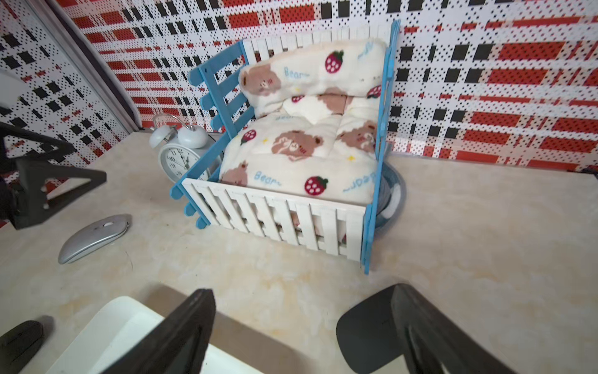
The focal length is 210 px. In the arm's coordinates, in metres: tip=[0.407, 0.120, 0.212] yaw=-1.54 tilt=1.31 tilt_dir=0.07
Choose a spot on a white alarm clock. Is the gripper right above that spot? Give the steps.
White alarm clock: pixel (190, 142)
Where the gripper would land: below the image
Gap right in the image ≈ -0.205 m
Gap up in the image ≈ 0.277 m
Image right, in the arm's axes = (cos(yaw), sin(yaw)) = (cos(-1.54), sin(-1.54)) = (0.031, -1.000)
Image up, in the arm's axes = (-sin(yaw), cos(yaw)) = (1.000, 0.031)
Move = gap right * image right + gap up * image up = -0.205 * (0.031, -1.000) + 0.277 * (1.000, 0.031) = (0.271, 0.214) m
New position = tip + move = (0.407, 0.120) + (0.271, 0.214) = (0.678, 0.334) m
Length of the move = sqrt(0.271^2 + 0.214^2) = 0.345 m
Lined up (within 0.02 m)? 0.345 >= 0.02, so no
